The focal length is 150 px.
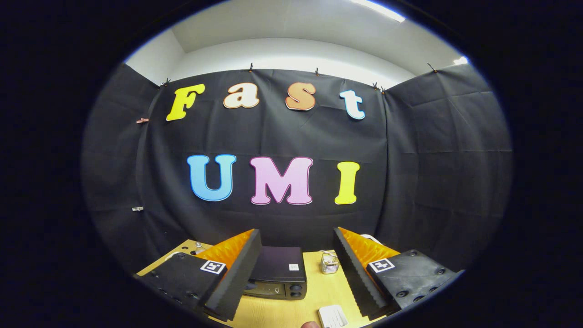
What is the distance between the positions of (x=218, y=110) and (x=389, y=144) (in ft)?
3.398

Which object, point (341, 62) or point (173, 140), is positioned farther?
point (341, 62)

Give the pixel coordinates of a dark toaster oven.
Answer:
(278, 272)

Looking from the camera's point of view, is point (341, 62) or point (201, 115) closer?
point (201, 115)

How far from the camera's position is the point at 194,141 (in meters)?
0.645

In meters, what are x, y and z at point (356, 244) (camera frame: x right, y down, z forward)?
(0.050, 0.070, 0.099)

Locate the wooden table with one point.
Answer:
[319,291]

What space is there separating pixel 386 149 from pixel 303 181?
1.916 feet

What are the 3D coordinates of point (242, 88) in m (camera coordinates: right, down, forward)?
(-0.290, -0.515, 0.670)

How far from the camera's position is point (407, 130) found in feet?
2.290

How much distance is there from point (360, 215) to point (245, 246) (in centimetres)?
83.9

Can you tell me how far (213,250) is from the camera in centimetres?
8.8

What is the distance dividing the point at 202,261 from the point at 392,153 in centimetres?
101.1

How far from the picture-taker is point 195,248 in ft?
1.793

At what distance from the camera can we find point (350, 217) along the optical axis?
77.5 centimetres

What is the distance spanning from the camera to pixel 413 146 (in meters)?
0.673

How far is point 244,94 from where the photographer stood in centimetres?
67.3

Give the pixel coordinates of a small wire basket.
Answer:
(329, 263)

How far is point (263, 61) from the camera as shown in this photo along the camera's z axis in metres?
0.694
